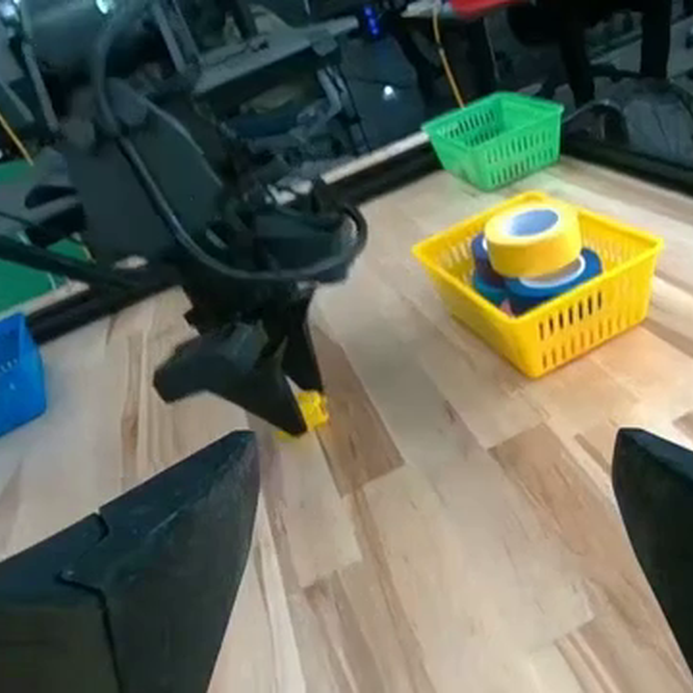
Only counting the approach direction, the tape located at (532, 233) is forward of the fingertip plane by 31.6cm.
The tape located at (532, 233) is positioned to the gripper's right.
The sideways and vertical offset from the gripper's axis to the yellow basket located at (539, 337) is 8.1cm to the right and 7.0cm down.
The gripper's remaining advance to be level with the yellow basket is 25.5cm.
